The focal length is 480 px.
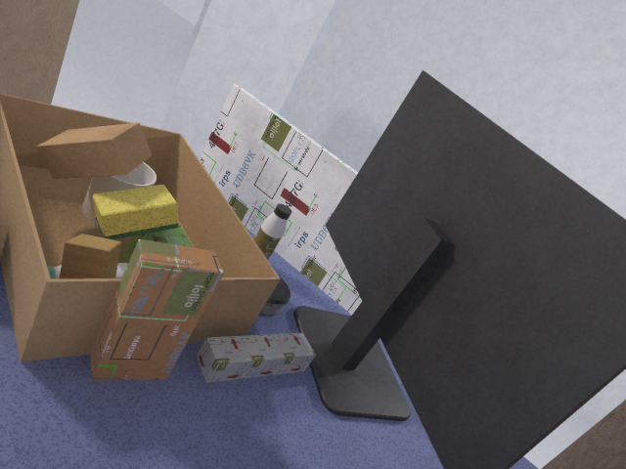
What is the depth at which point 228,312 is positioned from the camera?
0.661m

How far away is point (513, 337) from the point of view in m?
0.547

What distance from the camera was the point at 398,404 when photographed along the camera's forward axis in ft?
2.502

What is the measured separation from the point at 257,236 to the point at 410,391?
0.379 m

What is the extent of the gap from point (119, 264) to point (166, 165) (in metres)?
0.332

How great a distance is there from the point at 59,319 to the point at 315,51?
1.942 meters

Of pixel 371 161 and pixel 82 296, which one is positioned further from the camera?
pixel 371 161

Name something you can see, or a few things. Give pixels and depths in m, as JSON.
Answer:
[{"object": "bottle", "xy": [272, 230], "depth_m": 0.847}, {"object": "box", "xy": [95, 151], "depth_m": 0.646}, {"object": "sponge", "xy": [135, 211], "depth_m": 0.642}, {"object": "monitor", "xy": [469, 286], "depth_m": 0.619}]

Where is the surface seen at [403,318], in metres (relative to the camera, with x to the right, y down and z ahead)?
(0.135, 0.124, 0.710)

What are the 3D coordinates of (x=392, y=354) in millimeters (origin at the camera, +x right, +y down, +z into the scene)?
(119, 178, 709)

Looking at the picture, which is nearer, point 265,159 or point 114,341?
point 114,341

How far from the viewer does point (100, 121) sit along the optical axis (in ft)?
2.637

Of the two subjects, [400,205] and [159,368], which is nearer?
[159,368]

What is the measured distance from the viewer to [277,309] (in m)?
0.789

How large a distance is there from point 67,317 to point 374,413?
449 mm

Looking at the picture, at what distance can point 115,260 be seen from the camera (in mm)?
590

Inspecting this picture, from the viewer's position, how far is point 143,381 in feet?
1.884

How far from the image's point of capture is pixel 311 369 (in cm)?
73.6
